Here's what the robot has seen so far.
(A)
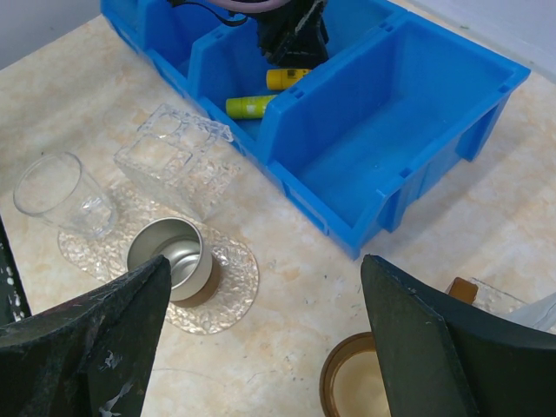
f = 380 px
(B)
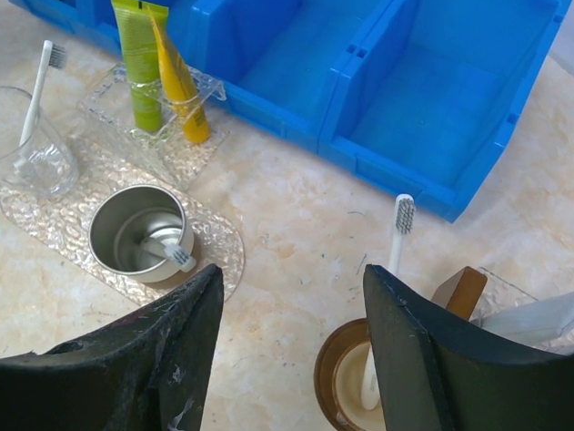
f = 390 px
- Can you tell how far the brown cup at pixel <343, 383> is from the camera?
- 27.2 cm
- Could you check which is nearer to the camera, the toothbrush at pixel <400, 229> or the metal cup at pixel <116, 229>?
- the toothbrush
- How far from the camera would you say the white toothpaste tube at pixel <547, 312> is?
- 23.0 cm
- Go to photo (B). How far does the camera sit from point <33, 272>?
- 40.0 cm
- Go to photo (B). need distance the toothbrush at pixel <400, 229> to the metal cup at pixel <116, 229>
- 25.1 cm
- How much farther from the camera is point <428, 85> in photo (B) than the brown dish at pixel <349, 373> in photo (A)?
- 18.5 cm
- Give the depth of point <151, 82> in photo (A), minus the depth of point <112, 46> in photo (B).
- 16.3 cm
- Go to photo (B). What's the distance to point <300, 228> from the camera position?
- 40.7 cm
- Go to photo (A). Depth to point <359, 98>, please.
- 46.0 cm
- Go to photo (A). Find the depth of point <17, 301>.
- 45.7 cm
